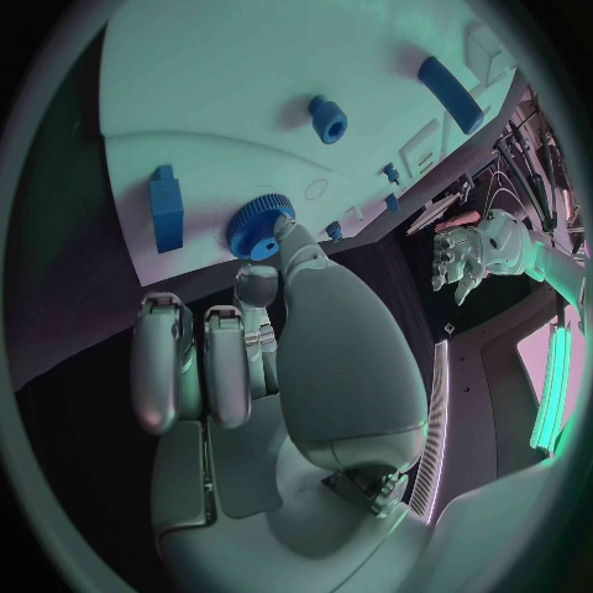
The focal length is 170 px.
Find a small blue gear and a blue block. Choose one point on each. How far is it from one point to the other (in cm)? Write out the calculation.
Small blue gear: pixel (250, 234), depth ≈ 12.2 cm
Blue block: pixel (166, 194), depth ≈ 4.9 cm
Gap in the image plane ≈ 1.8 cm
Depth gap = 12.2 − 4.9 = 7.3 cm
Total distance = √(gap in the image plane² + depth gap²) = √(1.8² + 7.3²) = 7.5 cm
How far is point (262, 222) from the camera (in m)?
0.12
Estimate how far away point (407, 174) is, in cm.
18.8
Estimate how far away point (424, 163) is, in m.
0.16
